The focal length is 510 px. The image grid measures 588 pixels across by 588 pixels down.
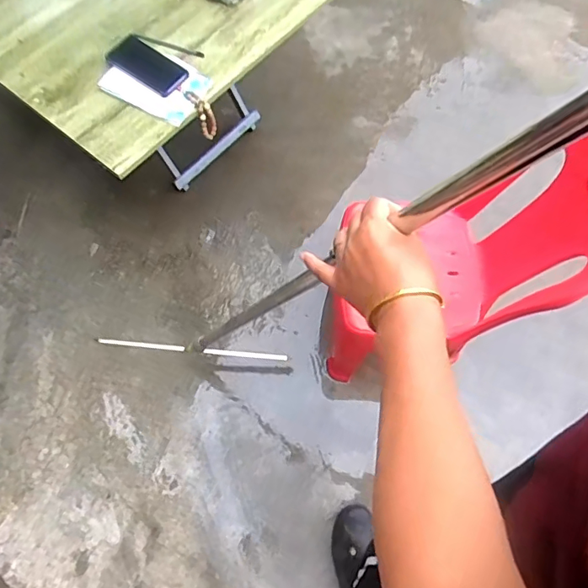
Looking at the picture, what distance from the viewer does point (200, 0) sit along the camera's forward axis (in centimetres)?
116.1

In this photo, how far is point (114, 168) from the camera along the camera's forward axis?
0.95 m

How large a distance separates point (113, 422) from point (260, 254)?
605 mm

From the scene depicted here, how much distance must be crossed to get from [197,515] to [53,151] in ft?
3.89

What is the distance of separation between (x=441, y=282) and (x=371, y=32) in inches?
51.55

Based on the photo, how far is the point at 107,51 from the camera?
1051mm

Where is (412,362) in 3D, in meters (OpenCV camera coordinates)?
(0.087, 0.050, 0.374)

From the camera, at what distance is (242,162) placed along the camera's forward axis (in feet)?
5.26

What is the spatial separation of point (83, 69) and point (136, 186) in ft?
1.78

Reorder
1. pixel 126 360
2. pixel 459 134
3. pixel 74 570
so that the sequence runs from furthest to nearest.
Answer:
pixel 459 134
pixel 126 360
pixel 74 570

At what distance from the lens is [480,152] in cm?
170.1

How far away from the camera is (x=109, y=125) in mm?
997

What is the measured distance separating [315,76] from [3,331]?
1277 millimetres

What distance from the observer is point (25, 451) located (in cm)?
123.2

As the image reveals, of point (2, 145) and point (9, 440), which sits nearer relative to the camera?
point (9, 440)

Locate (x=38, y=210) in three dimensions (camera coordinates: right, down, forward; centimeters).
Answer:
(-76.7, -25.1, 152.4)

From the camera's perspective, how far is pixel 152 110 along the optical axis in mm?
1006

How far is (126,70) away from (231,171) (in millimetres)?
573

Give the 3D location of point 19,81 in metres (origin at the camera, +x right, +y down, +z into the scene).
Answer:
(-0.547, -0.424, 1.013)

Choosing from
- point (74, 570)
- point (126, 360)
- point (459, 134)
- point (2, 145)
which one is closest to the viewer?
point (74, 570)

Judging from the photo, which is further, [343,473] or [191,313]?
[191,313]

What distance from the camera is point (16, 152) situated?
5.147ft

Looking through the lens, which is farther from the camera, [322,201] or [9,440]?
[322,201]
